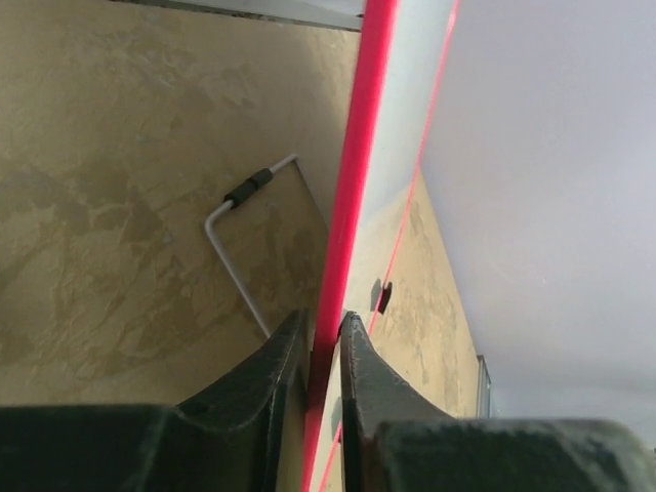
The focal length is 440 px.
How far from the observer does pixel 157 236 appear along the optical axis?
23.2cm

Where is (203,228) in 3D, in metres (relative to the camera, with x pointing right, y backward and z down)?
(-0.073, -0.265, -0.011)

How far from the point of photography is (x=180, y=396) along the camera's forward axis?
0.223 metres

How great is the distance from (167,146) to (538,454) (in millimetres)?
256

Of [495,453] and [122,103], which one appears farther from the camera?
[122,103]

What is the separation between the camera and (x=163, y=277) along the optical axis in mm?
230

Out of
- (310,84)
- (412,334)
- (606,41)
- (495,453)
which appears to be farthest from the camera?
(606,41)

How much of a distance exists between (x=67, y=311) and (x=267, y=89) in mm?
249

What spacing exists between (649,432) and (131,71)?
1.158m

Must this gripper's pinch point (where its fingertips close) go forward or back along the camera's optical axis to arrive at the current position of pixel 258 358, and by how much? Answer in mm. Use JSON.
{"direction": "back", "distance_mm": 48}

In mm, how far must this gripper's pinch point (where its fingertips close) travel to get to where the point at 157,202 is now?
135

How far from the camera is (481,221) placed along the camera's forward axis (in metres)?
0.856

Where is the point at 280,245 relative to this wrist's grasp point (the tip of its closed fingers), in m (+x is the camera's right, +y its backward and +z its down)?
(-0.035, -0.188, -0.026)

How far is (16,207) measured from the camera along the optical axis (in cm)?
17.4

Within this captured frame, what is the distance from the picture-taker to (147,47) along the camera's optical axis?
0.255 meters

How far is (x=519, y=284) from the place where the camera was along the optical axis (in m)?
0.880

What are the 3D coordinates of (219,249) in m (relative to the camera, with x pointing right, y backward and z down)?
(-0.066, -0.273, 0.002)

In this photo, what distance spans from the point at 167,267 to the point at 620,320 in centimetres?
90.7

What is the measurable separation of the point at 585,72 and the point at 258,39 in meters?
0.590

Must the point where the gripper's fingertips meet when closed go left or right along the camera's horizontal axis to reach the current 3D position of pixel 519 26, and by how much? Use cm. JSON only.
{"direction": "right", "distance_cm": 31.5}

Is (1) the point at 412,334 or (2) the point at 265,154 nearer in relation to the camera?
(2) the point at 265,154

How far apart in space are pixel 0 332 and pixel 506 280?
2.867 feet

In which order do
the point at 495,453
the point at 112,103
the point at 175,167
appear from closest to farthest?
the point at 495,453 → the point at 112,103 → the point at 175,167

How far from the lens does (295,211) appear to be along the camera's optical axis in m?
0.367

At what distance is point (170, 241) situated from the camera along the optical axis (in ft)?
0.788

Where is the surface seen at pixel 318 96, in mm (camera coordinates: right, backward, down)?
(-10, -465, -157)

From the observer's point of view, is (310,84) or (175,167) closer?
(175,167)
